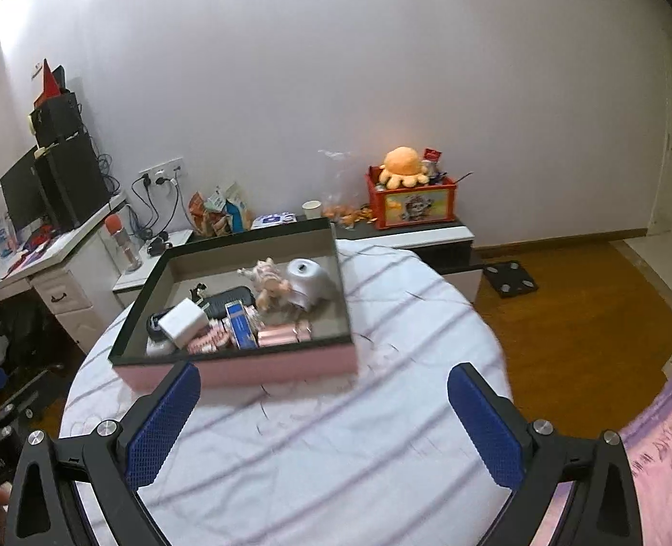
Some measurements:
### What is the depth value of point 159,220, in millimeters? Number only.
1229

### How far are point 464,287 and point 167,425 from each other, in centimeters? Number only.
120.9

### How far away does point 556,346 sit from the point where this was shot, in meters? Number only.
1.010

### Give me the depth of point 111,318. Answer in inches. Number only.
37.7

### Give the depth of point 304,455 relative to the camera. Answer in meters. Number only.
0.219

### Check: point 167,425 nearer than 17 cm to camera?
Yes.

